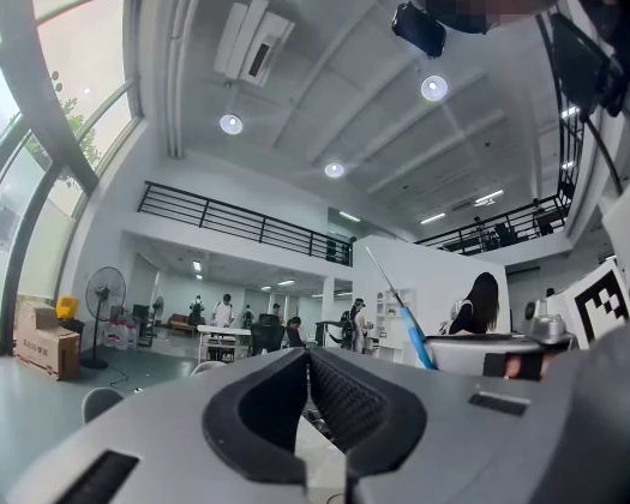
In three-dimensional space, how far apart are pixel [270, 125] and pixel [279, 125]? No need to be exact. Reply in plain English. The estimated distance from pixel [279, 125] to pixel [270, 125] is 0.2 m.
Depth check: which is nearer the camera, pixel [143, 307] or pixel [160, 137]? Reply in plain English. Of pixel [143, 307] and pixel [160, 137], the shallower in depth is pixel [160, 137].
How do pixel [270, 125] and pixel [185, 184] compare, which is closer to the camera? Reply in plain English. Between pixel [270, 125] and pixel [185, 184], the lens is nearest to pixel [185, 184].
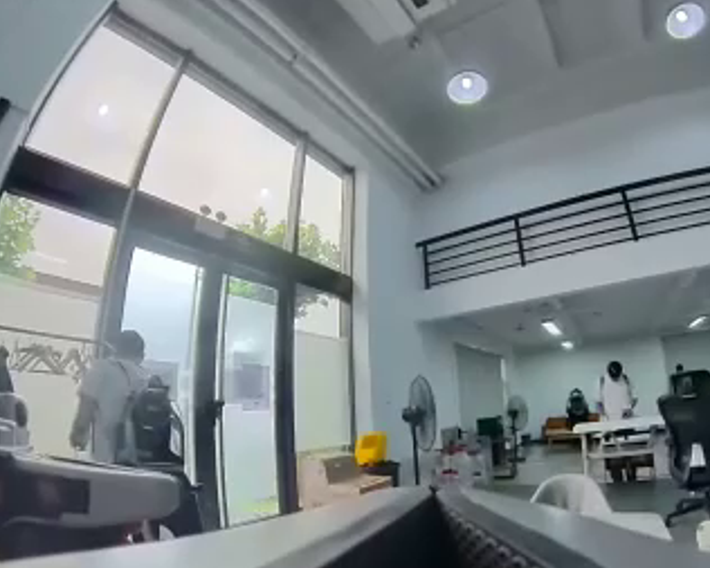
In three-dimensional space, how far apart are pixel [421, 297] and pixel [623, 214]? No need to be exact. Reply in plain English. The estimated distance from pixel [623, 214] to pixel [421, 297] is 3.0 m.
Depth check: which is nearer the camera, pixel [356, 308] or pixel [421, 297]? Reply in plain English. Of pixel [356, 308] and pixel [421, 297], the shallower in depth is pixel [356, 308].
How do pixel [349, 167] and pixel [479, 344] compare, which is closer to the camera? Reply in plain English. Between pixel [349, 167] and pixel [479, 344], the lens is nearest to pixel [349, 167].
